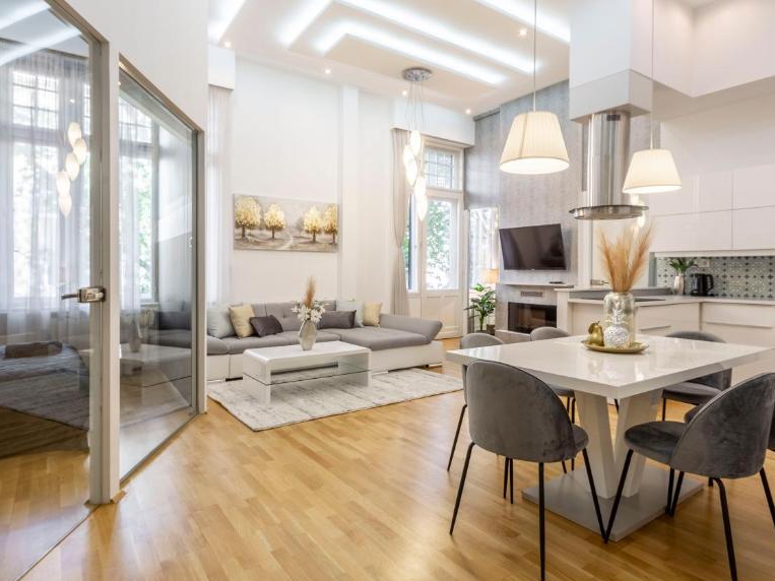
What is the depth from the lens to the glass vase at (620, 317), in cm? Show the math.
Edges: (618, 292), (618, 349)
Physical size across the view ≈ 30.5 cm
Size in pixels = 349 − 292 = 57 px
Focal length ≈ 480 px
Depth = focal length × physical size ÷ size in pixels = 480 × 30.5 ÷ 57 = 256.8 cm
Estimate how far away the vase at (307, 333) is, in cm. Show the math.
Edges: (308, 319), (306, 350)
Physical size across the view ≈ 29.0 cm
Size in pixels = √((308 − 306)² + (350 − 319)²) = 31 px
Depth = focal length × physical size ÷ size in pixels = 480 × 29.0 ÷ 31 = 449.0 cm
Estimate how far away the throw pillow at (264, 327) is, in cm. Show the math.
Edges: (250, 326), (282, 326)
Physical size across the view ≈ 35.7 cm
Size in pixels = 282 − 250 = 32 px
Depth = focal length × physical size ÷ size in pixels = 480 × 35.7 ÷ 32 = 535.5 cm
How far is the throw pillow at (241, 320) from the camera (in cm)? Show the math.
Edges: (241, 304), (241, 338)
Physical size across the view ≈ 37.6 cm
Size in pixels = 338 − 304 = 34 px
Depth = focal length × physical size ÷ size in pixels = 480 × 37.6 ÷ 34 = 530.8 cm
